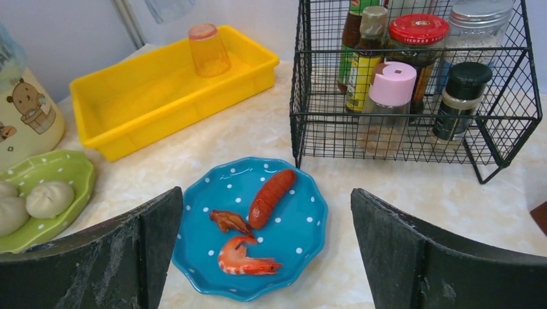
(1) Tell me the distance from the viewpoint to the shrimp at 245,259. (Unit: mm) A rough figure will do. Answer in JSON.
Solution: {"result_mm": 311}
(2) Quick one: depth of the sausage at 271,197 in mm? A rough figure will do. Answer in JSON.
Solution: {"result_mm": 351}
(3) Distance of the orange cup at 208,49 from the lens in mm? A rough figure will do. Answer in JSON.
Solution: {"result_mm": 596}
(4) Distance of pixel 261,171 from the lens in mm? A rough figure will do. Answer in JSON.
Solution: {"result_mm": 410}
